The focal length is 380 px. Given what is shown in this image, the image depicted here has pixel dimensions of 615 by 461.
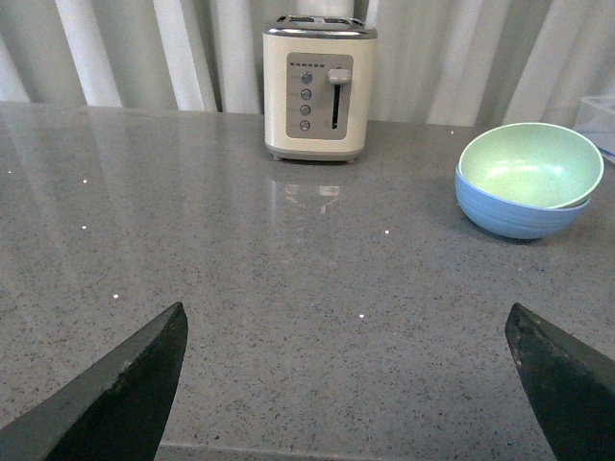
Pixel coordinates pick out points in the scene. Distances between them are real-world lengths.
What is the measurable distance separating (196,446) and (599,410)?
20.5 cm

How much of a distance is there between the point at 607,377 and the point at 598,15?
847 mm

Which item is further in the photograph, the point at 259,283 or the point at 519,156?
the point at 519,156

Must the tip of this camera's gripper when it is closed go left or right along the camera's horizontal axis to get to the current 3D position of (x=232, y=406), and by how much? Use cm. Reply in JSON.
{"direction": "left", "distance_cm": 5.6}

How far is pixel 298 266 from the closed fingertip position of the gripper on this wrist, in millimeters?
271

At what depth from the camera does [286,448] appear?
0.216 meters

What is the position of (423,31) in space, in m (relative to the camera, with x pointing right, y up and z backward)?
(0.213, 0.375, -0.695)

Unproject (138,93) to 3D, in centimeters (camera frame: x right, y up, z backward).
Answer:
(-34.8, 29.5, -78.8)

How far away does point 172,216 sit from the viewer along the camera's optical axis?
1.457ft

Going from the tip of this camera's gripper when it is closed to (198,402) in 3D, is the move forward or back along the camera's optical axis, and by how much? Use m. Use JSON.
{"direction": "forward", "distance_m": 0.138}

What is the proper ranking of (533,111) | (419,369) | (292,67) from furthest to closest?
(533,111) > (292,67) > (419,369)

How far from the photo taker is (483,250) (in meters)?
0.406

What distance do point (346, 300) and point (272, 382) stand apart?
104 millimetres

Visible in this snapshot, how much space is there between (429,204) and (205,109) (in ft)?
1.718

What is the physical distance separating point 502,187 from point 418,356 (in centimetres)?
28.2

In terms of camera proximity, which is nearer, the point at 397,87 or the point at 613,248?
the point at 613,248

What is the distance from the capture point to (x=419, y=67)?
73.2cm

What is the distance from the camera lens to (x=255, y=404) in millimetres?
240

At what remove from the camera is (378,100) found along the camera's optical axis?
761 mm

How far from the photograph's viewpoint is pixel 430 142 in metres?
0.701

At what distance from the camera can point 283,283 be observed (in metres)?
0.349

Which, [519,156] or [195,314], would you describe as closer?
[195,314]

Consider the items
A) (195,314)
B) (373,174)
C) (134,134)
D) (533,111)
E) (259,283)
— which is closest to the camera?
(195,314)

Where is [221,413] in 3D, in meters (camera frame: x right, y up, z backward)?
(-0.052, -0.109, -0.234)

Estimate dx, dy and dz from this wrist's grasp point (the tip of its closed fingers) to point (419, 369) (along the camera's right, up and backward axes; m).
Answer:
(0.070, -0.072, -0.166)

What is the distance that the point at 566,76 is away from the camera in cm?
72.5

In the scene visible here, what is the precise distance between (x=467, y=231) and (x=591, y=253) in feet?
0.416
